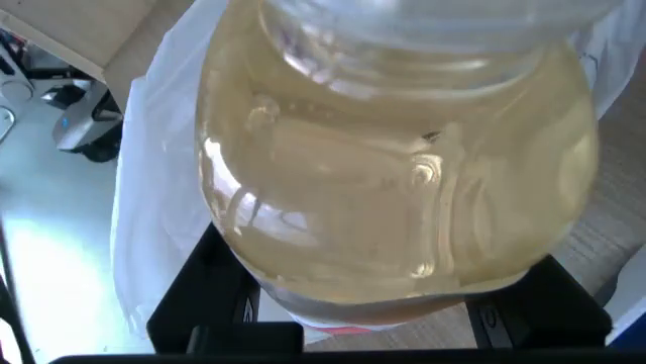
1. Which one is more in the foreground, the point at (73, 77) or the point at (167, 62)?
The point at (167, 62) is nearer.
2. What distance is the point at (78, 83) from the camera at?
Roughly 1.43 m.
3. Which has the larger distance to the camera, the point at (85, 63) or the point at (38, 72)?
The farther one is the point at (38, 72).
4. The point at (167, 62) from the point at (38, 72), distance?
Straight line: 1.70 m.
